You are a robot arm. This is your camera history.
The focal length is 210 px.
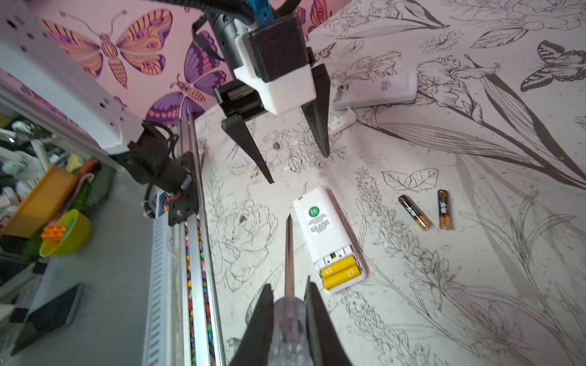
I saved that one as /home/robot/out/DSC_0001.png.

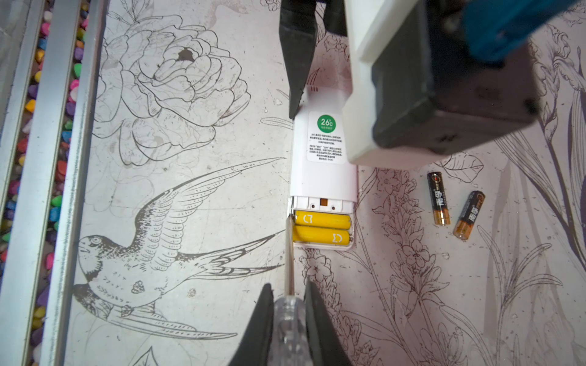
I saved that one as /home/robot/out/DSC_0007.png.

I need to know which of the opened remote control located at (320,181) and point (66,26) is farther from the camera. point (66,26)
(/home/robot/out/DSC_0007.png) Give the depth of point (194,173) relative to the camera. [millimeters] 170
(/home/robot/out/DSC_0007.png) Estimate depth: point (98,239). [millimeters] 152
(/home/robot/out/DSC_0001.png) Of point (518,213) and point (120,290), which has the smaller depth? point (518,213)
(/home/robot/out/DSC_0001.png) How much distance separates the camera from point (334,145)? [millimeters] 361
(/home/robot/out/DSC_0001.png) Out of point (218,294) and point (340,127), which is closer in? point (218,294)
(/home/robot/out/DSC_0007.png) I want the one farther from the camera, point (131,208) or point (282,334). point (131,208)
